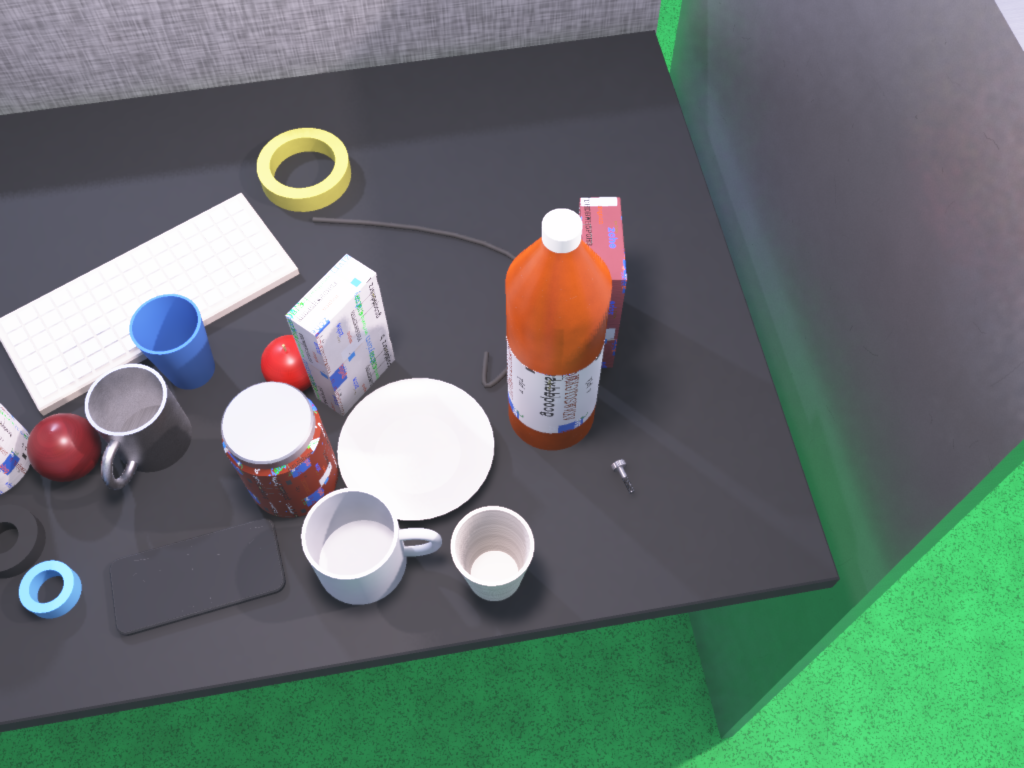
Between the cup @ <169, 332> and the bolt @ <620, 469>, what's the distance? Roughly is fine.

About 48 cm.

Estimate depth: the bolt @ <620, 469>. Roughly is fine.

About 100 cm.

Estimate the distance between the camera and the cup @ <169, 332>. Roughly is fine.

About 104 cm.

